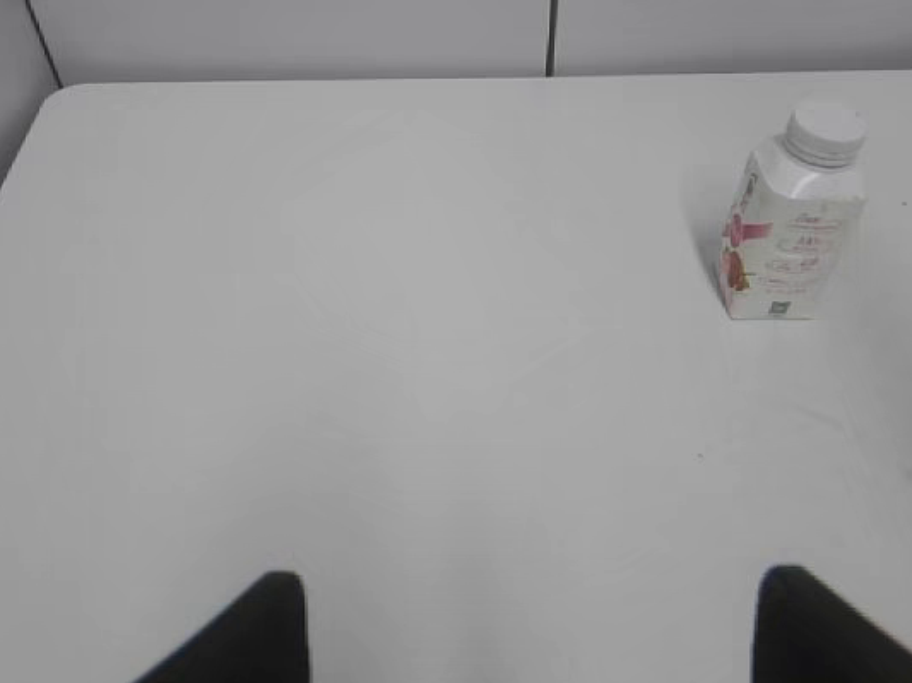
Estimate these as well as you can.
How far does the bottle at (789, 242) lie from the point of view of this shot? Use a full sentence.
The bottle at (789, 242) appears at a camera distance of 464 millimeters.

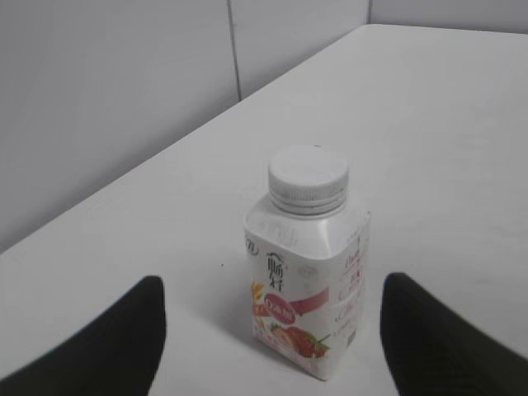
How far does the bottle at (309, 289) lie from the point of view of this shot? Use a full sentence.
The bottle at (309, 289) appears at a camera distance of 197 millimeters.

